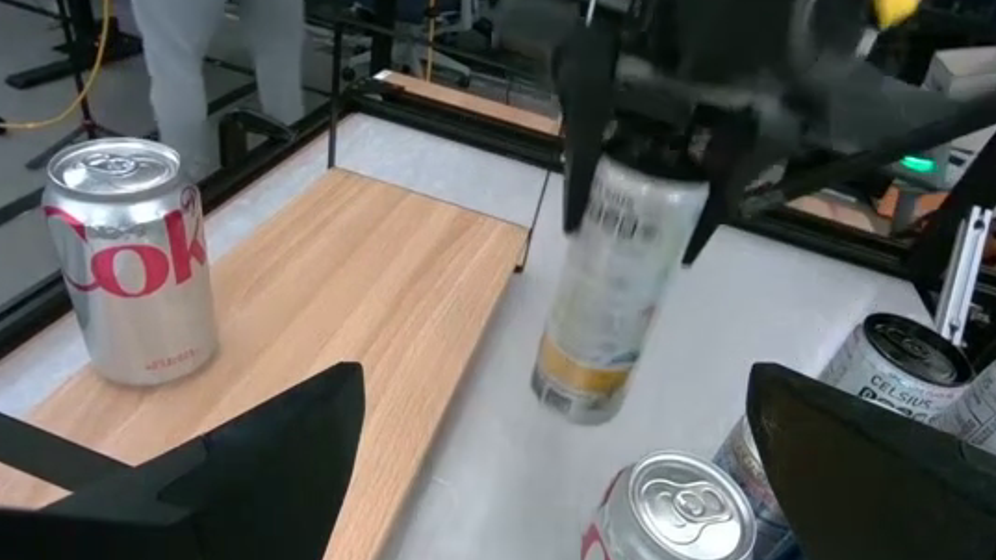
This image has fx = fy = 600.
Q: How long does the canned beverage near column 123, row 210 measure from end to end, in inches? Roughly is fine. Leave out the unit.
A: 5
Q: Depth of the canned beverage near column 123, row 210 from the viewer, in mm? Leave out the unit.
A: 267
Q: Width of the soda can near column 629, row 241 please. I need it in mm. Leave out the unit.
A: 50
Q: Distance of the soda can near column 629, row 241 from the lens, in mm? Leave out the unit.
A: 275
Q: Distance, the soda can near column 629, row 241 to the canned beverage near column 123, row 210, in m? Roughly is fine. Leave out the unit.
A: 0.23
